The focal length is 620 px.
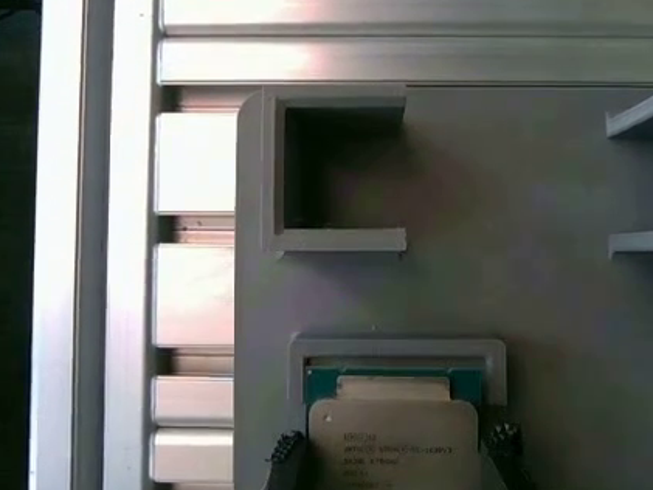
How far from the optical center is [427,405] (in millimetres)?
155

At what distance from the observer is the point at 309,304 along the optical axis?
178mm

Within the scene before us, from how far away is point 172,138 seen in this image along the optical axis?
0.188 metres

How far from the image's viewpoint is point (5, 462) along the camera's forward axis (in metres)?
1.062

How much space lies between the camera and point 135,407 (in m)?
0.189

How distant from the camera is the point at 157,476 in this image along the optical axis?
7.44 inches

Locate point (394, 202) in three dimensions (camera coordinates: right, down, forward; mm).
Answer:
(20, -12, 177)

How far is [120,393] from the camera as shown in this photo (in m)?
0.190

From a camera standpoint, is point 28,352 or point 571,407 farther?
point 28,352

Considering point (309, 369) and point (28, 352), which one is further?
point (28, 352)

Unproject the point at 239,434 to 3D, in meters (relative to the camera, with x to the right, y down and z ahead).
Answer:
(-0.025, 0.054, 0.179)

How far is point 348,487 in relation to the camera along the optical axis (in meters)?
0.156

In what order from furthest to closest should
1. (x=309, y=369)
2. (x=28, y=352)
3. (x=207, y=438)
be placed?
(x=28, y=352) → (x=207, y=438) → (x=309, y=369)

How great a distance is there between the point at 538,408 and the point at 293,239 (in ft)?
0.293

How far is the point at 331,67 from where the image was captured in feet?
0.608

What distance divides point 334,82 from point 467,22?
4.5 centimetres

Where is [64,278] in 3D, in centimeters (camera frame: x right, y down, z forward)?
(-7.9, 1.0, 19.0)

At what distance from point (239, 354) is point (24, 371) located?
40.20 inches

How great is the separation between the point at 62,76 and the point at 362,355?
12.4 cm

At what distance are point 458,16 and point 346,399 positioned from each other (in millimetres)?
117

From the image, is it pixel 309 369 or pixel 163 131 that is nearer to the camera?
pixel 309 369

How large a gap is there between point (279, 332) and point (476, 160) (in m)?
0.075

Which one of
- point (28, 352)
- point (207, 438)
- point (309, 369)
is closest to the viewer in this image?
point (309, 369)
